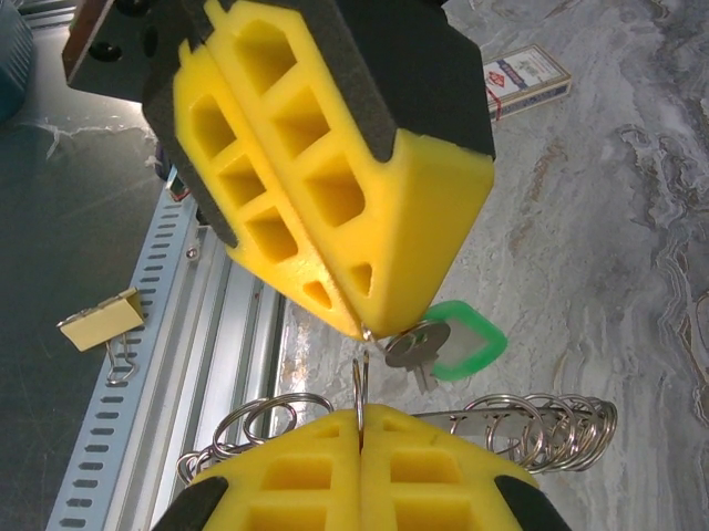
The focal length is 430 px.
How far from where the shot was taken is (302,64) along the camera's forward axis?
67mm

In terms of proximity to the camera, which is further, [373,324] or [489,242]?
[489,242]

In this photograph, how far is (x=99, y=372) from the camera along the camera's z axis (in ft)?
1.056

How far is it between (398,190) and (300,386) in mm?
245

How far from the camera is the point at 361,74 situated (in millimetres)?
62

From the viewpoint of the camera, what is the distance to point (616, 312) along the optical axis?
0.278 m

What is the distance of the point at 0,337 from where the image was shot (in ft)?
1.152

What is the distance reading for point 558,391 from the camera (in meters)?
0.260

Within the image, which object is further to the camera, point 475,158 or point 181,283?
point 181,283

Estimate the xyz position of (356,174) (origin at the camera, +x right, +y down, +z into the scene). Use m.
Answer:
(0.000, -0.015, 0.070)

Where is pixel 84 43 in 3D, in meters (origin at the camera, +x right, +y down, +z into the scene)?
(-0.061, -0.050, 0.096)

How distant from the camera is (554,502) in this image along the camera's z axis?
23.2 cm

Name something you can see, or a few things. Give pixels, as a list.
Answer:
- keyring (559, 426)
- green key (460, 343)

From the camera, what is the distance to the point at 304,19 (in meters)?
0.064

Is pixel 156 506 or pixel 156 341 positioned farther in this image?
pixel 156 341

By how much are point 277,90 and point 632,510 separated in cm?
27.0

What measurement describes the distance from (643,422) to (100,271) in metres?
0.415
